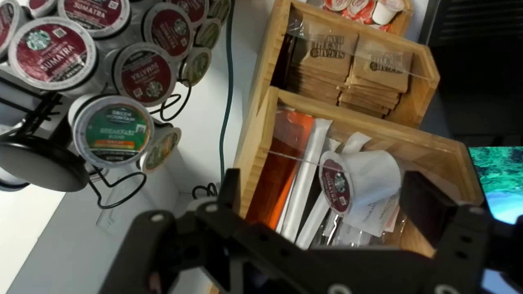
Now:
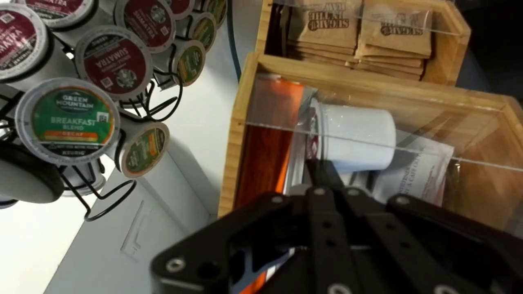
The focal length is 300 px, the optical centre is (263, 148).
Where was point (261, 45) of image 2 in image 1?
[271, 68]
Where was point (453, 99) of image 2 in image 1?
[421, 141]
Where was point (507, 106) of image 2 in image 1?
[458, 150]
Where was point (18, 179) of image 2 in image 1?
[52, 172]
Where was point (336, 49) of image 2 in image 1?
[331, 75]
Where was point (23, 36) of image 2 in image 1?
[75, 52]
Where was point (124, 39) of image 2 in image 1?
[156, 55]
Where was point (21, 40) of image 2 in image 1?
[73, 55]
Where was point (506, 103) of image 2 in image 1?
[457, 148]
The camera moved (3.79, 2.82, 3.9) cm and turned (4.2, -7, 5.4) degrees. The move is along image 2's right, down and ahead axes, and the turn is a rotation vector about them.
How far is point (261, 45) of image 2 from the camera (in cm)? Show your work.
Match in image 1: (271, 68)
Lens distortion: small
Corrected for the turn = (271, 68) rotated by (-4.2, 7, -5.4) degrees = (301, 88)
Parallax in y = 88 − 45 = 43 px
Pixels from centre = 88 − 148 = -60 px
Depth = (focal length × move down − pixels from centre × move ahead) ÷ parallax = (300 × 2.82 − (-60) × 3.9) ÷ 43 = (846 − (-234)) ÷ 43 = 1080 ÷ 43 = 25.1 cm
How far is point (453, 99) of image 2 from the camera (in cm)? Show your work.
Match in image 1: (421, 141)
Lens distortion: small
Corrected for the turn = (421, 141) rotated by (-4.2, 7, -5.4) degrees = (471, 146)
Parallax in y = 146 − 99 = 47 px
Pixels from centre = 146 − 148 = -2 px
Depth = (focal length × move down − pixels from centre × move ahead) ÷ parallax = (300 × 2.82 − (-2) × 3.9) ÷ 47 = (846 − (-7.8)) ÷ 47 = 853.8 ÷ 47 = 18.2 cm
